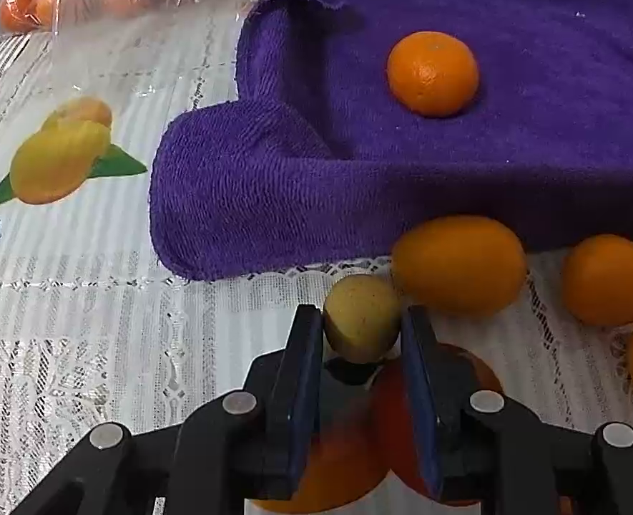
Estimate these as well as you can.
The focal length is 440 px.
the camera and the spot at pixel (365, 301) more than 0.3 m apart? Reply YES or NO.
NO
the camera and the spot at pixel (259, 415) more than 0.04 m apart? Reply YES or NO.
YES
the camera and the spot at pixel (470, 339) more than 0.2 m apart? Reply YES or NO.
NO
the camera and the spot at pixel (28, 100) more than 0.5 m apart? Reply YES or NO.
NO
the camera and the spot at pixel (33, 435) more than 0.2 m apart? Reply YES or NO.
NO
